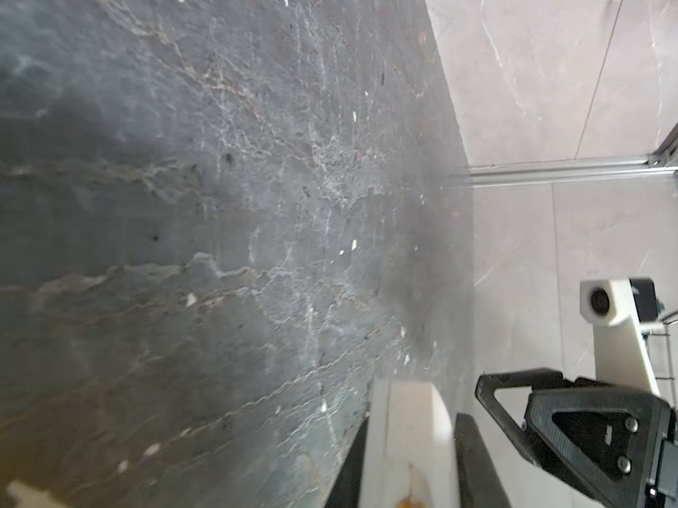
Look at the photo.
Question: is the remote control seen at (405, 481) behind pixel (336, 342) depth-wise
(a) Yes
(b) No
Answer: (b) No

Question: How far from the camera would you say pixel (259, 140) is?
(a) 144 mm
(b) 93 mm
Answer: (a) 144 mm

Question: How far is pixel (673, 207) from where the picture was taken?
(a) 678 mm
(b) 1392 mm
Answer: (a) 678 mm

